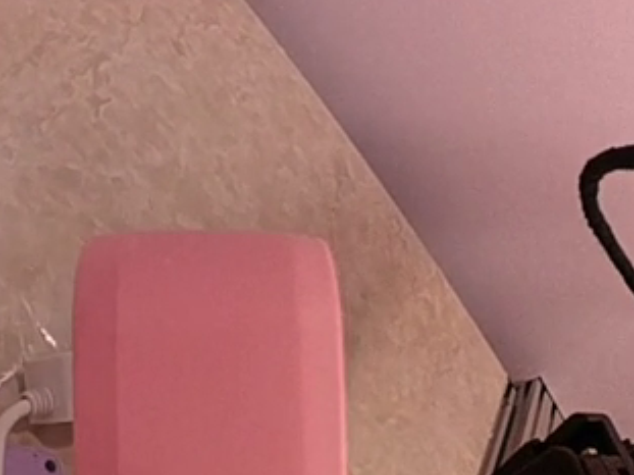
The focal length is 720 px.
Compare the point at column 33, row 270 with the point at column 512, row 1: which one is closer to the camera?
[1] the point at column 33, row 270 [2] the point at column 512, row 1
1
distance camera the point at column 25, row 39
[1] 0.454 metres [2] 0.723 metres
1
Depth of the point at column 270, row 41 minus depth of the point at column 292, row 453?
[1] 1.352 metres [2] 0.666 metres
2
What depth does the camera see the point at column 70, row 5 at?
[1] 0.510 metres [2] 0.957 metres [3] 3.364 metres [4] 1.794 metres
1
